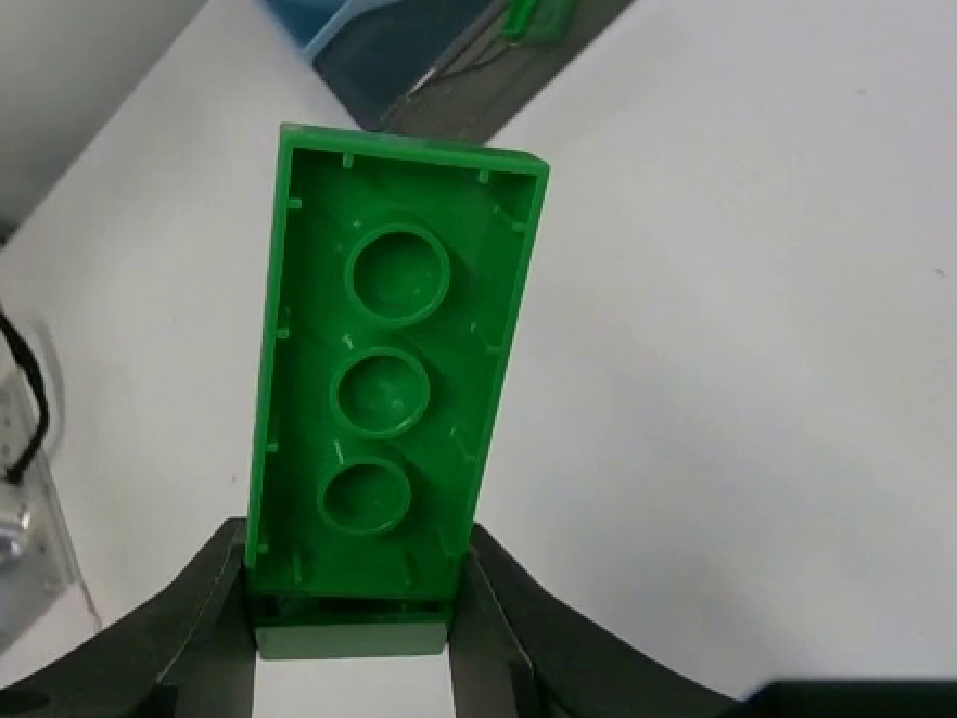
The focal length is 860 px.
Exceeds 0.07 m in width: the green lego at x=400, y=235? Reply YES or NO.
Answer:
NO.
